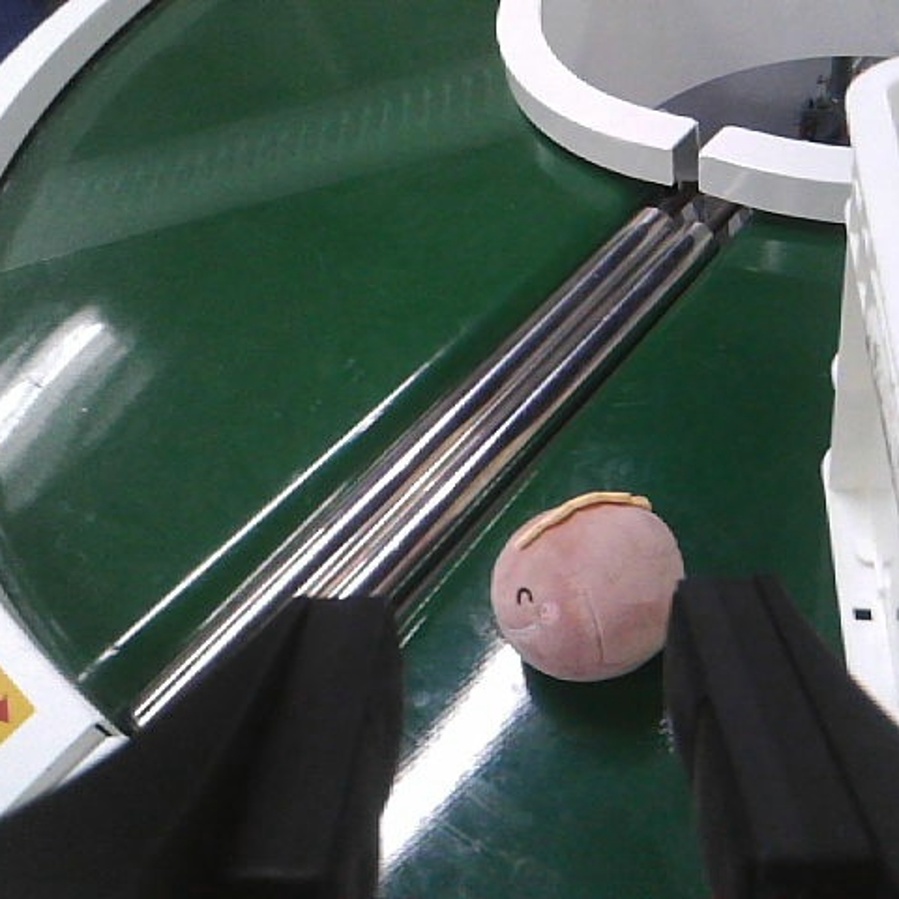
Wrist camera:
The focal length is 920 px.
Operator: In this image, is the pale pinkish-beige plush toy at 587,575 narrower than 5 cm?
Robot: No
